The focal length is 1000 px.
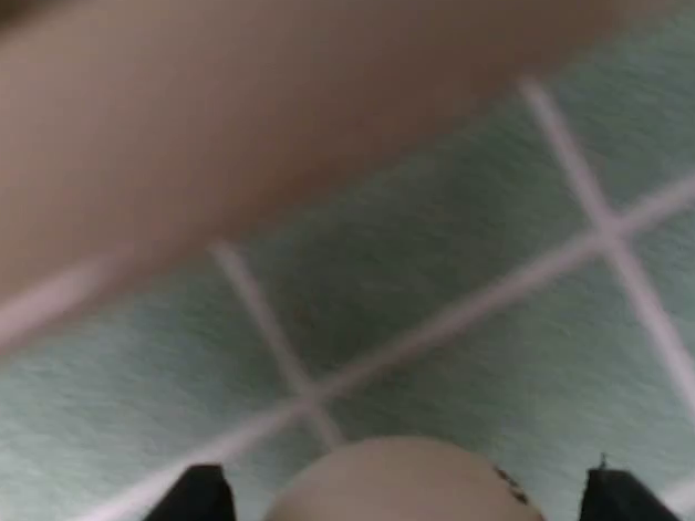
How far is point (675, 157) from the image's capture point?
0.132m

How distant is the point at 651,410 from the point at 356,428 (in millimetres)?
40

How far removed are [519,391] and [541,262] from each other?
1.8 centimetres

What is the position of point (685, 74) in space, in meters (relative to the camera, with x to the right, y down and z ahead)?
(0.045, -0.025, 0.131)

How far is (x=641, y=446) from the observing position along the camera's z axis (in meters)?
0.133

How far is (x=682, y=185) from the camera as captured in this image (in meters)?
0.132

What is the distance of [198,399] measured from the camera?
0.135m

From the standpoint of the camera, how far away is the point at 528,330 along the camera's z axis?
0.438ft

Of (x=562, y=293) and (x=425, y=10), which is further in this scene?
(x=562, y=293)

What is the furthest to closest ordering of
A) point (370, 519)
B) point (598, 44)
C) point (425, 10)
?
point (598, 44) → point (370, 519) → point (425, 10)

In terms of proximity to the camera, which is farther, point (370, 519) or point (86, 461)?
point (86, 461)

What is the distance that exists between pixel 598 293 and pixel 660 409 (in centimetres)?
1.8

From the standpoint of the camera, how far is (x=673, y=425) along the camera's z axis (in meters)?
0.133

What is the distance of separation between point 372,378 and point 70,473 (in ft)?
0.140

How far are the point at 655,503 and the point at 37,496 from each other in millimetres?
81

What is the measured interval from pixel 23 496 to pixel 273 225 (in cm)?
5.0

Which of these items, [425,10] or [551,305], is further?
[551,305]

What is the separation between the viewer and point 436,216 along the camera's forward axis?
0.133 meters

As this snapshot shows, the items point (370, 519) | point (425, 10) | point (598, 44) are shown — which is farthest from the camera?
point (598, 44)

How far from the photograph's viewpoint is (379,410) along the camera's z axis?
13.5 centimetres

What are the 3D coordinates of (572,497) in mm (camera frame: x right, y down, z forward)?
(31, 32, 134)

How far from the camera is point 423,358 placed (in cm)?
13.4

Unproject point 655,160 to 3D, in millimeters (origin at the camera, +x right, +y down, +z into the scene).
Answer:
(41, -13, 132)
